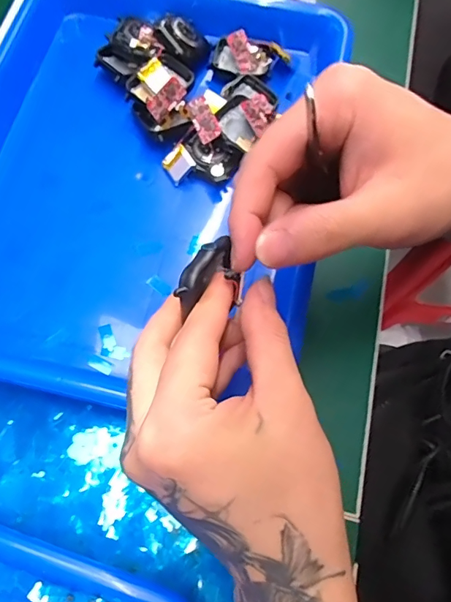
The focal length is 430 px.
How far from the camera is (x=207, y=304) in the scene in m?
0.177

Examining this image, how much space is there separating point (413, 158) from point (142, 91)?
0.219m

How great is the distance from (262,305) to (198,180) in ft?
0.547

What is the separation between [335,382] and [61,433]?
0.171 meters

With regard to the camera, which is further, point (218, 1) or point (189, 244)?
point (218, 1)

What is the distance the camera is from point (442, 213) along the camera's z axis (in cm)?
19.5

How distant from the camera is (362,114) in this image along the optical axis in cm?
18.6

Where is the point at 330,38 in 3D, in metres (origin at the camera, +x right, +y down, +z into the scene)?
(0.077, -0.194, 0.372)

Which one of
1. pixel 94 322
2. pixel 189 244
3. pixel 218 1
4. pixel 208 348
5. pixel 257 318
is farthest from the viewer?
pixel 218 1

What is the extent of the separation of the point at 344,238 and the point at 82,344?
0.164 meters

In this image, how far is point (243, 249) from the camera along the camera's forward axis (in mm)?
190

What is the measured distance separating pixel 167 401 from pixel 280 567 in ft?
0.237

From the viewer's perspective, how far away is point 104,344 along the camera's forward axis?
263mm

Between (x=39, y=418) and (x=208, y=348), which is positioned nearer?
(x=208, y=348)

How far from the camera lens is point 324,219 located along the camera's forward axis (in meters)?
0.183

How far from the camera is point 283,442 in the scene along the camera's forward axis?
0.153 m

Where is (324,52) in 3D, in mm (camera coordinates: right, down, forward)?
(74, -187, 377)

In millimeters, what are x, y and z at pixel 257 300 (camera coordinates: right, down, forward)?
(13, 1, 187)

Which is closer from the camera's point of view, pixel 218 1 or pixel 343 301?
pixel 343 301

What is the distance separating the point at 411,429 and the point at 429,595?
12.5 cm

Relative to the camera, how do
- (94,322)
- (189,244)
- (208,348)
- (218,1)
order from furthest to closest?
(218,1)
(189,244)
(94,322)
(208,348)

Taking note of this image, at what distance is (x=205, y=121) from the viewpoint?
314 millimetres

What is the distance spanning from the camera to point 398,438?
0.355 meters
